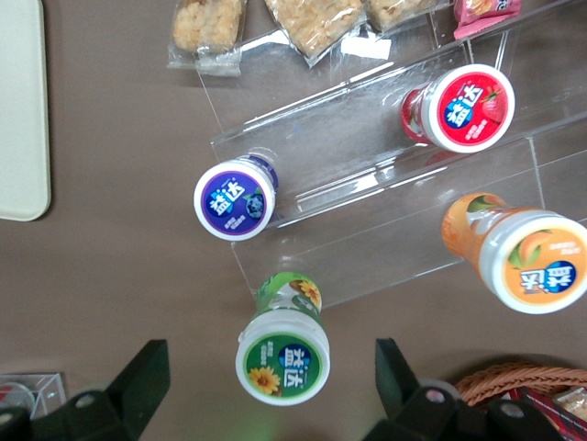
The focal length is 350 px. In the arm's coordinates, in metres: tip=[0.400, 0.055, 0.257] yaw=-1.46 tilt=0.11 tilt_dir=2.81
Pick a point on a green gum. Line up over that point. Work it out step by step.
Green gum: at (284, 341)
Where the gripper would land: (300, 214)
Error right in the picture ≈ 0.000 m
Error up in the picture ≈ -0.023 m
Picture right, in the arm's axes = (cos(yaw), sin(yaw)) = (cos(-1.46), sin(-1.46)) = (0.111, -0.994)
Picture up, in the arm's axes = (-sin(yaw), cos(yaw)) = (0.994, 0.111)
Move = error right * picture right + error up * picture up = 0.000 * (0.111, -0.994) + (-0.023) * (0.994, 0.111) = (-0.023, -0.003) m
Goal = tip + move = (0.400, 0.055) + (-0.023, -0.003) = (0.377, 0.052) m
Length of the move = sqrt((-0.023)^2 + (-0.003)^2) = 0.023 m
Lined up before moving (within 0.02 m)? 0.023 >= 0.02, so no
